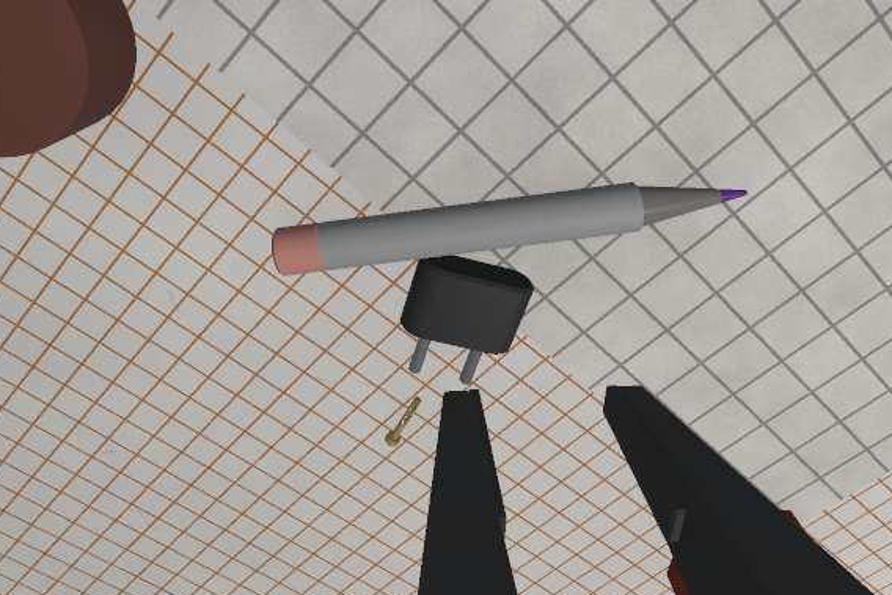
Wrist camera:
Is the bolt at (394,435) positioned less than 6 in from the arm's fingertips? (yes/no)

Yes

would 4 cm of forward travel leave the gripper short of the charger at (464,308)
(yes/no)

Yes

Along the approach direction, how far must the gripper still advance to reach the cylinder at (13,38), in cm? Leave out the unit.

6.2

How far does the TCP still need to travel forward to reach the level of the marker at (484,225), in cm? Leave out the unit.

7.1

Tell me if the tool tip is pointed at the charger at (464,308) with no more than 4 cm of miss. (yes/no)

Yes

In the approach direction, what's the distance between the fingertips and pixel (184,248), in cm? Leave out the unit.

9.0

